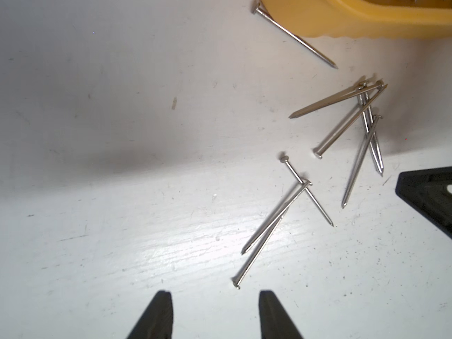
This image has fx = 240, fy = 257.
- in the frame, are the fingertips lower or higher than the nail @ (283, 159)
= lower
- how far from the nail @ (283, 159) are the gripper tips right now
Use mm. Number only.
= 109
